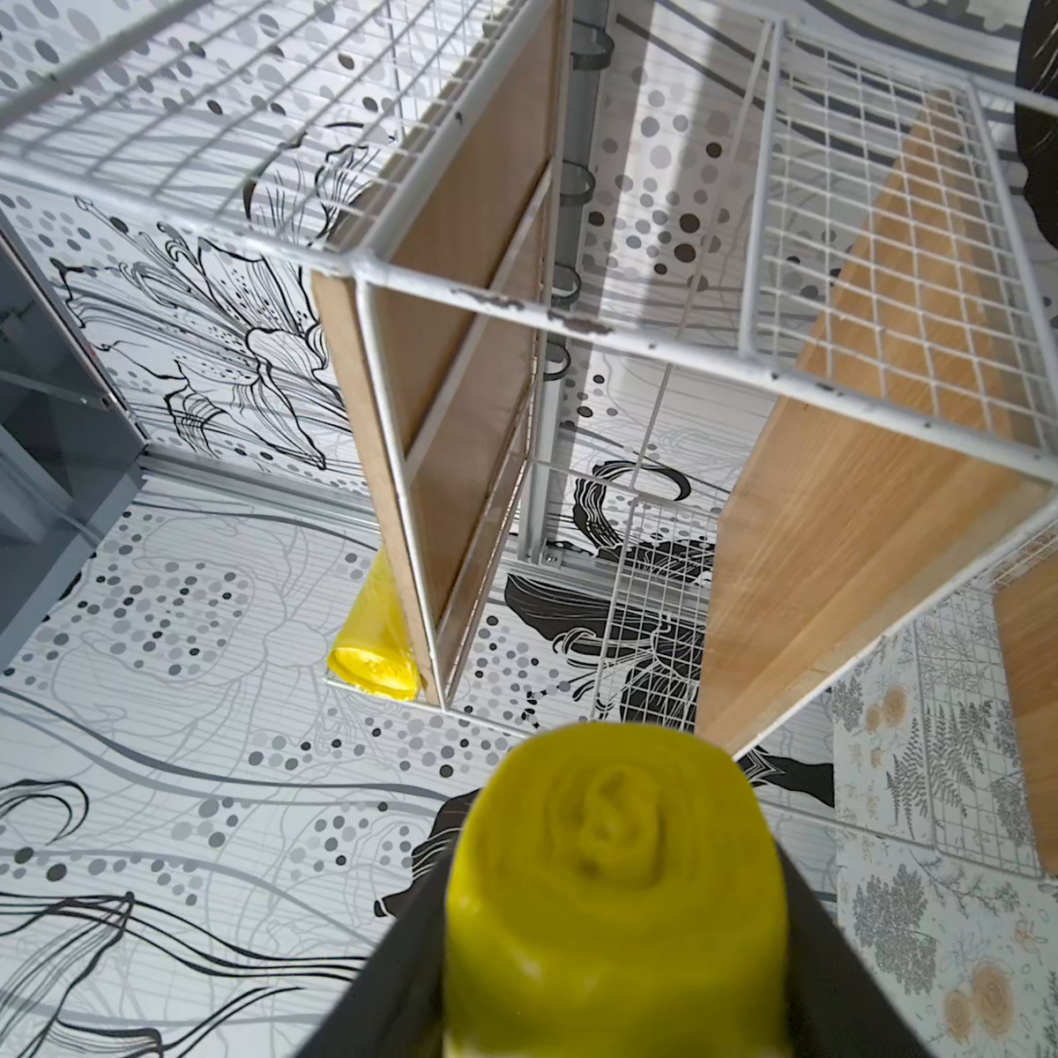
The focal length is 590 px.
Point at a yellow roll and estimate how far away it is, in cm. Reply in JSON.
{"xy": [616, 875], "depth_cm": 7.1}
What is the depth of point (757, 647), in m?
0.30
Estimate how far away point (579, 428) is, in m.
0.62
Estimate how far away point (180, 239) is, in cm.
52.1
